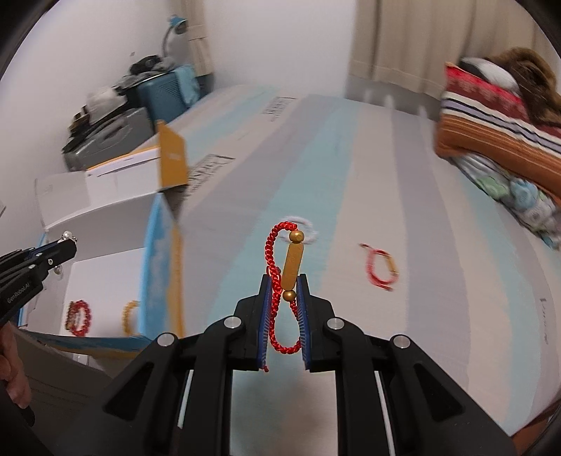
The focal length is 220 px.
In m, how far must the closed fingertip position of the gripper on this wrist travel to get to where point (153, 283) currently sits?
0.191

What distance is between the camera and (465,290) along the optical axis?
305mm

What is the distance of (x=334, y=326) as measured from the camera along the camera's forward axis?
0.240 feet

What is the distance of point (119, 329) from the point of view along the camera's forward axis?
0.254 meters

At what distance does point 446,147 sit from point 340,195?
1.879 feet

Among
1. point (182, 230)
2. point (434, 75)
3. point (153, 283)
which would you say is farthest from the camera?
point (434, 75)

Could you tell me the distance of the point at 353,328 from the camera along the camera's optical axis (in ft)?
0.235

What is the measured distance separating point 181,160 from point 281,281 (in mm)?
447

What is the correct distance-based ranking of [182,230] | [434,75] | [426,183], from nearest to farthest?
[182,230] → [426,183] → [434,75]

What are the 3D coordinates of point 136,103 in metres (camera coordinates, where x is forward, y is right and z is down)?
(0.768, -0.769, -0.641)

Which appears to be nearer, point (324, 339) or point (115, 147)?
point (324, 339)

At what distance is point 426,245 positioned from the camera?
1.272 feet

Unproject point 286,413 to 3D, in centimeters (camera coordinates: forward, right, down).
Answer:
(20.4, 0.1, 23.9)

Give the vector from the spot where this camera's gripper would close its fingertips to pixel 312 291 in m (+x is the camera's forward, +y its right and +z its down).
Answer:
(0.195, 0.039, 0.061)

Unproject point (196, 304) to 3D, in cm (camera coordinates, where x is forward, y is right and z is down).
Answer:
(30.5, -14.2, 11.9)

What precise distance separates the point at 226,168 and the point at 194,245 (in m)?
0.275

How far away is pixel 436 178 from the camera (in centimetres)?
57.8

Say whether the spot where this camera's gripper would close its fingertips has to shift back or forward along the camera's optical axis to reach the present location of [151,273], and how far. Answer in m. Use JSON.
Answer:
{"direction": "forward", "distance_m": 0.094}

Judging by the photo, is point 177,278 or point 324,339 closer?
point 324,339

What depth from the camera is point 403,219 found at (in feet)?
1.444

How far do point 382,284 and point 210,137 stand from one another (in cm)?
72.6

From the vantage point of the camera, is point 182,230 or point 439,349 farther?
point 182,230

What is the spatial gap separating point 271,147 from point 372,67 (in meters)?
0.680

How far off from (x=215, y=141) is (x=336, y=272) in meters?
0.610

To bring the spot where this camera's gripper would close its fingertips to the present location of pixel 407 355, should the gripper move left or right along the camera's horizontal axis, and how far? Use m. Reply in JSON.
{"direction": "right", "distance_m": 0.039}

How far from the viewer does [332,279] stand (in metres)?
0.339

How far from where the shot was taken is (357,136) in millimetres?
715
